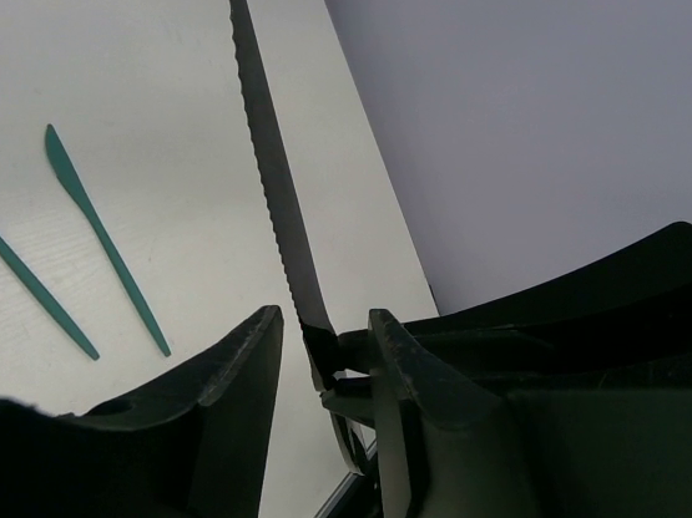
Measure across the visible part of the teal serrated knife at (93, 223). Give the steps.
True size ≈ 17.9 cm
Endpoints: (45, 132), (162, 352)
Size in pixels = √((162 - 45)² + (352 - 132)²) = 249 px
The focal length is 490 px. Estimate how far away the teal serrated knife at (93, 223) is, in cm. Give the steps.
Depth = focal length · true size / size in pixels = 490 · 17.9 / 249 = 35.2 cm
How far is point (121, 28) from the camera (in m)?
0.398
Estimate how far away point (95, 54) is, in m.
0.376
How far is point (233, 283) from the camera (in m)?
0.441
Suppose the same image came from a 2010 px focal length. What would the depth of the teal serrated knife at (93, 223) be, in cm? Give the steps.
Depth = focal length · true size / size in pixels = 2010 · 17.9 / 249 = 144.5 cm
